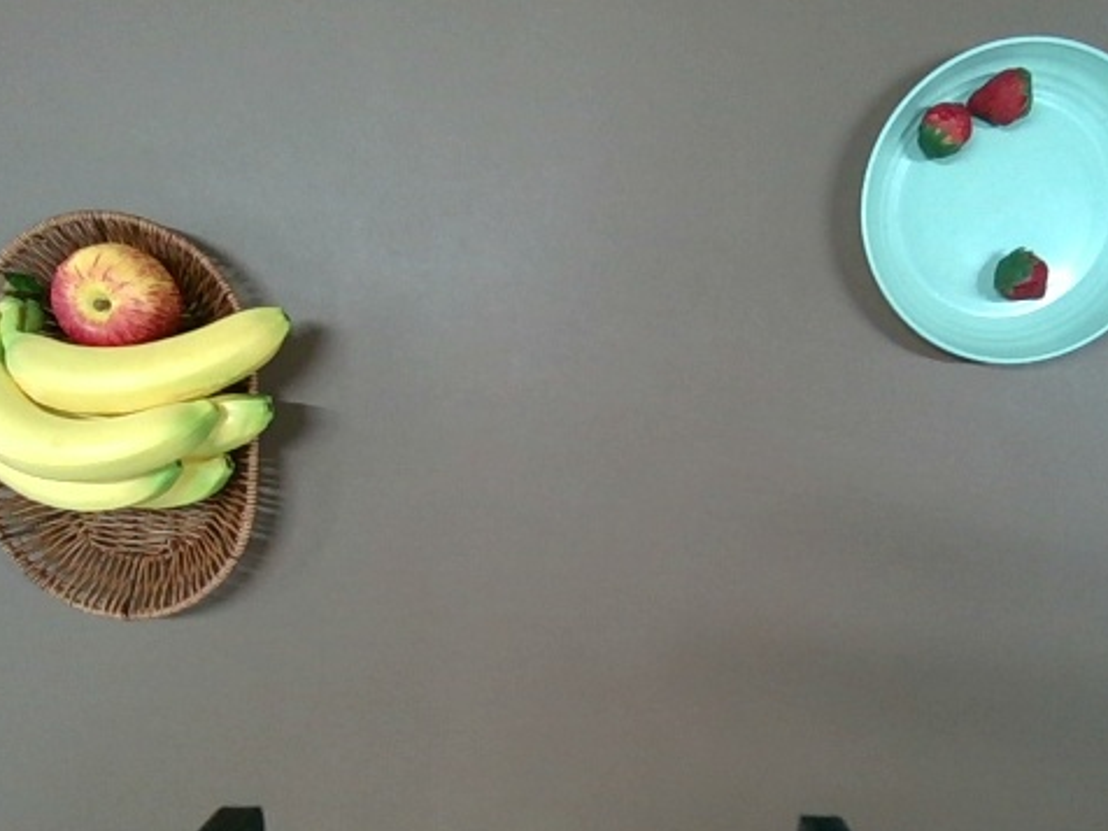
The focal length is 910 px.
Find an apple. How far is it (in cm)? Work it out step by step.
Location: (115, 296)
Endpoints: (116, 243), (116, 345)
Apparent size = 345 - 243 = 102 px
Real size ~ 6.4 cm
Distance from the camera = focal length * real size / apparent size = 910 * 6.4 / 102 = 57.1 cm
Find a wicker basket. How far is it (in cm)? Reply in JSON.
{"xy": [136, 557], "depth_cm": 65.2}
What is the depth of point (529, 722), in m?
0.672
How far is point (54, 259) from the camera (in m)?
0.600
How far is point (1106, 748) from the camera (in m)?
0.650
